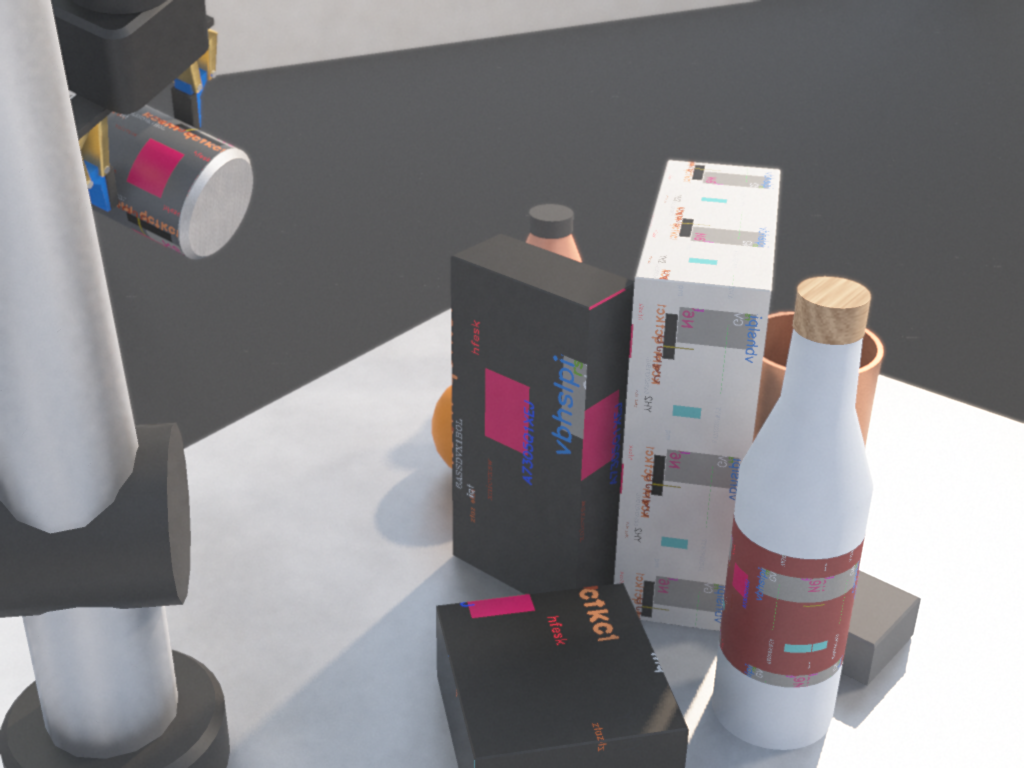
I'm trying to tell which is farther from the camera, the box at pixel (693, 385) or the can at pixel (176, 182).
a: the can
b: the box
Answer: a
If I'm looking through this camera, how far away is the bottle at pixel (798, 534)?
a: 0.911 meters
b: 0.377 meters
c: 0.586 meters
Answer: c
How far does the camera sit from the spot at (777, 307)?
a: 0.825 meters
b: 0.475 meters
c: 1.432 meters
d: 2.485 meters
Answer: d
